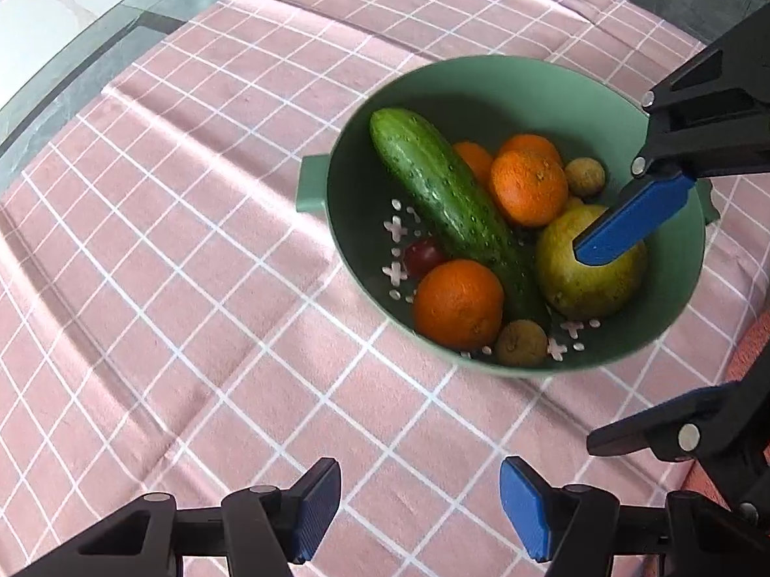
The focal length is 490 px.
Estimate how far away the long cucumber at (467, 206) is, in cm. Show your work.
Physical size ≈ 3.7 cm
Endpoints: (430, 232), (488, 192)
Apparent size = √((488 - 430)² + (232 - 192)²) = 70 px
Distance = focal length · physical size / apparent size = 490 · 3.7 / 70 = 25.9 cm
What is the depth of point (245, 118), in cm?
33.5
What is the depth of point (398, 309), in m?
0.24
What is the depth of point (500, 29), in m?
0.37
